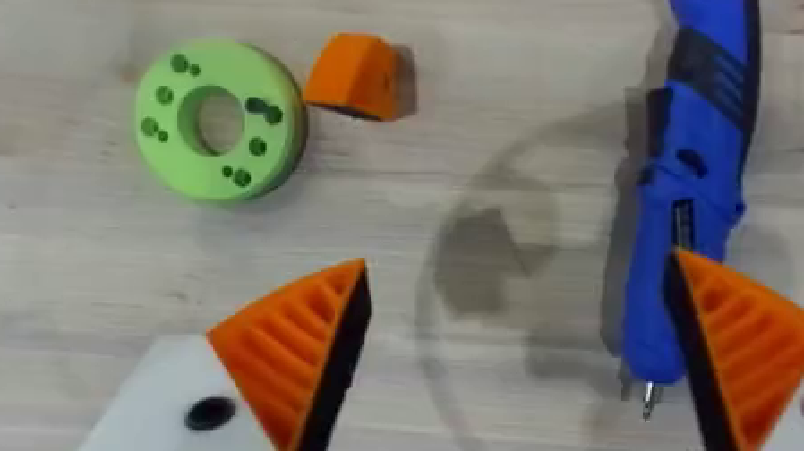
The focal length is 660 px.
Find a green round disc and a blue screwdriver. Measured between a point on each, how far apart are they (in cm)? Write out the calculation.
Green round disc: at (208, 68), depth ≈ 34.7 cm
Blue screwdriver: at (704, 104), depth ≈ 31.8 cm
Gap in the image plane ≈ 25.5 cm
Depth gap = 34.7 - 31.8 = 2.9 cm
Total distance = √(gap in the image plane² + depth gap²) = √(25.5² + 2.9²) = 25.7 cm
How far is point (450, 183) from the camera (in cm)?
36.6
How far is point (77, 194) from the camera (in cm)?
38.0
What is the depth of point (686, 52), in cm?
32.1
